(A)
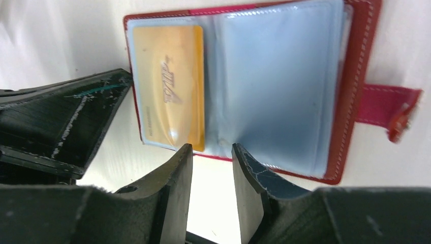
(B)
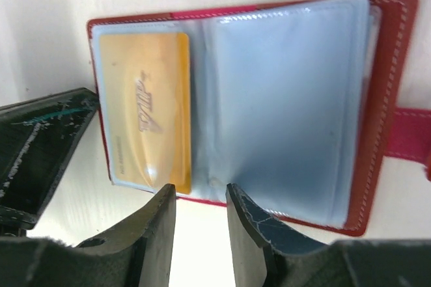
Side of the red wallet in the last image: right.
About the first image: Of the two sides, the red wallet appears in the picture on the right.
